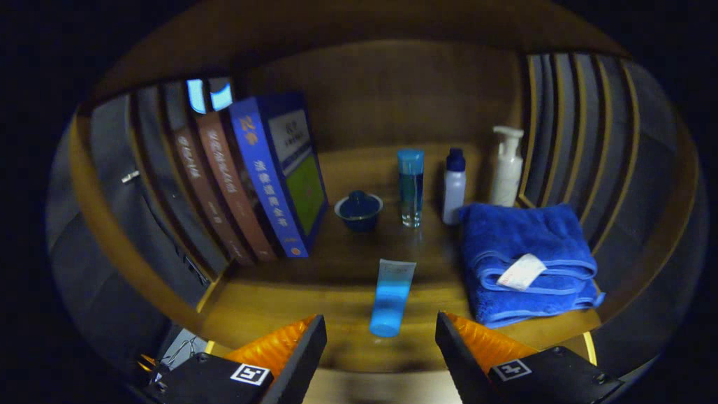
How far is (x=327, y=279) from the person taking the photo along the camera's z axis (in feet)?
0.928

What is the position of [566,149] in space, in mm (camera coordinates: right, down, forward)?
(289, -101, 217)

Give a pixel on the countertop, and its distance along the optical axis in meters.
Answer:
(346, 261), 0.311 meters

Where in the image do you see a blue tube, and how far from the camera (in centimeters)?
(392,296), 21.7 centimeters

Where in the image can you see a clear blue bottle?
[409, 187]

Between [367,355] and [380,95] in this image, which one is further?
[380,95]

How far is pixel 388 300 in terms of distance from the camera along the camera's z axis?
0.691 ft

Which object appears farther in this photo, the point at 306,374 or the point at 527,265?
the point at 527,265

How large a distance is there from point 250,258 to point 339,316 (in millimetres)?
183

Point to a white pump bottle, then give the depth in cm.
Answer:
(506, 166), 28.8 cm

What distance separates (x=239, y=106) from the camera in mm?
214

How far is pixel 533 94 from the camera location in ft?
0.867

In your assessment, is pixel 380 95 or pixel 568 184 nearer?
pixel 568 184

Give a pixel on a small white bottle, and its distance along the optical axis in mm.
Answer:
(455, 185), 312 mm

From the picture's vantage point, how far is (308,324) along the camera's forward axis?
0.374ft

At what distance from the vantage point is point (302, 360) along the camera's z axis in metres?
0.080

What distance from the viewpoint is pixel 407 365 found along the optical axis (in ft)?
0.521

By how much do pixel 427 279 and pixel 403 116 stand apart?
298mm

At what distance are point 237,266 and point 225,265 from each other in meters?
0.021

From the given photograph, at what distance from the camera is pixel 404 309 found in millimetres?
206

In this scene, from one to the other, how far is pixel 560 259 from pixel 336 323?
25.8cm

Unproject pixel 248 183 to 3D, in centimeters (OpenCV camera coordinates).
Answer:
(-14.5, -3.1, 27.8)
